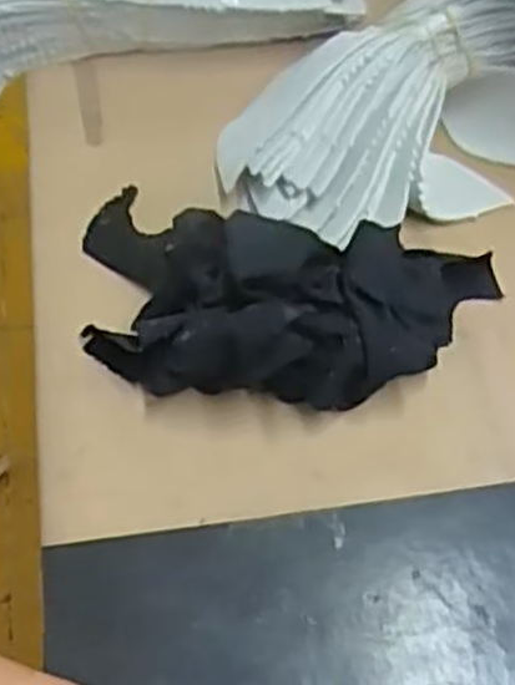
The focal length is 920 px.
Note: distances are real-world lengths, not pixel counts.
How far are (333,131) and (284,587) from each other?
20.2 cm

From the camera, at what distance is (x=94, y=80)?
0.469 meters

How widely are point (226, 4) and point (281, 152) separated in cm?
8.3

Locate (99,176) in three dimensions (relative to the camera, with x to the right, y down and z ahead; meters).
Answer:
(-0.070, -0.072, 0.432)

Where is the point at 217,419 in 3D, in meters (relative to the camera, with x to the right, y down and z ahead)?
(-0.016, 0.032, 0.371)

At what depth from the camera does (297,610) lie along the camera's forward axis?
0.300m

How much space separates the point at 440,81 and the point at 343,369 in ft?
0.484

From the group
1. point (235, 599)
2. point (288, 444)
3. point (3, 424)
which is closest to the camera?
point (235, 599)

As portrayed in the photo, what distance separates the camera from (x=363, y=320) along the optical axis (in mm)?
354

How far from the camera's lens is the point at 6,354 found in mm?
1275

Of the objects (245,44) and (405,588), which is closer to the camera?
(405,588)

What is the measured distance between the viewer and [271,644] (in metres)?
0.293

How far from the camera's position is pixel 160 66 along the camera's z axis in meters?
0.484

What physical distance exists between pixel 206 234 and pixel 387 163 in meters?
0.085

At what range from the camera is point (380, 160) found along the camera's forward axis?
1.341 ft

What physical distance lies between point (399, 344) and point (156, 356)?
0.094 meters

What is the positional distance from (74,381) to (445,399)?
15.1cm

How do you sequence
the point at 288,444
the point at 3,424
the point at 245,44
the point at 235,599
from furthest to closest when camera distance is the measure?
the point at 3,424, the point at 245,44, the point at 288,444, the point at 235,599

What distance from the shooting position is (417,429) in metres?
0.365

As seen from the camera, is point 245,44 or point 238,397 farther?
point 245,44

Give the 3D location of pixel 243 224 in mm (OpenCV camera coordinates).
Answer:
(-5, -45, 377)

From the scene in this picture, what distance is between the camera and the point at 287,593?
0.304 meters
